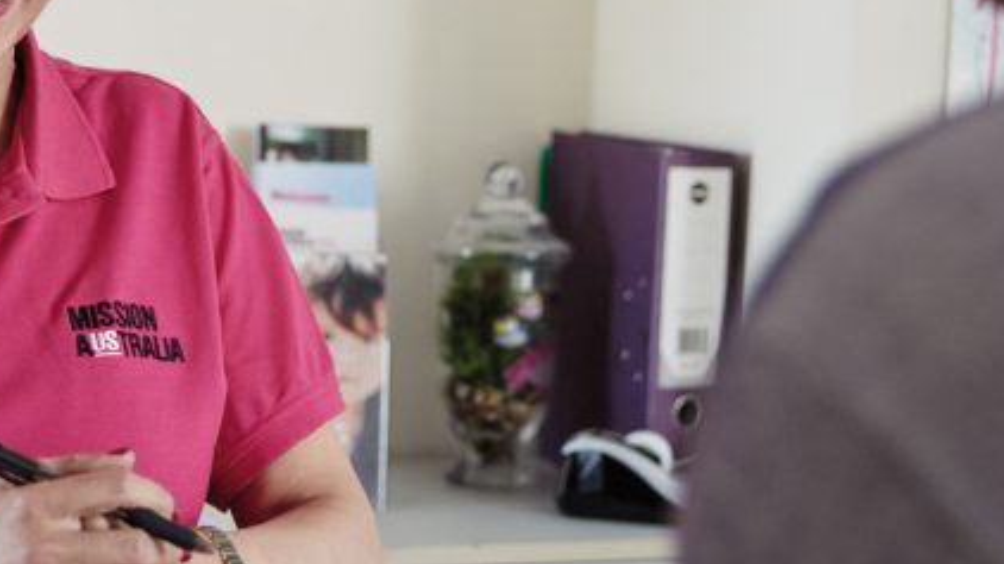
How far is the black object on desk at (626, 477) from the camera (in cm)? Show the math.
Endpoints: (559, 484), (682, 484)
Physical size ≈ 15.3 cm
Apparent size = 682 - 559 = 123 px
Focal length ≈ 2070 px
Distance = focal length · physical size / apparent size = 2070 · 15.3 / 123 = 257.5 cm
